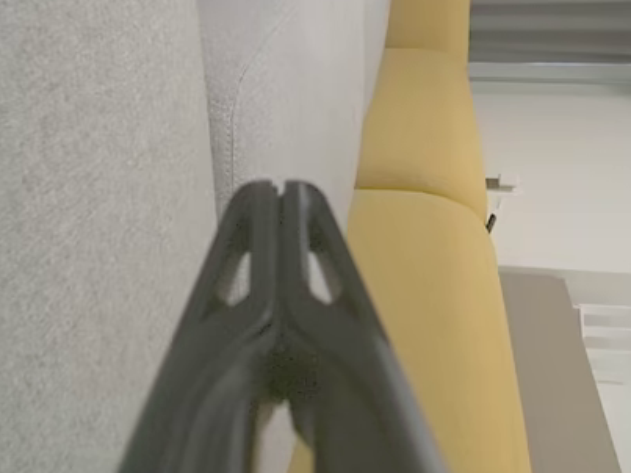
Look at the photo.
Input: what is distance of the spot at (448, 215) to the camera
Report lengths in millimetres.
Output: About 1687 millimetres.
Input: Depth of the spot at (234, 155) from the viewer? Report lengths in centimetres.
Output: About 64.7 centimetres.
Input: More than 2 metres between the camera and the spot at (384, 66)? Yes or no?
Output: Yes.
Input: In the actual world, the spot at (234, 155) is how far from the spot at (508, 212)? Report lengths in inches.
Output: About 72.1 inches.
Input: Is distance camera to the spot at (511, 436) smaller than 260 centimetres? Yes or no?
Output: Yes.
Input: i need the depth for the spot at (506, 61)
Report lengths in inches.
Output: About 146.6 inches.
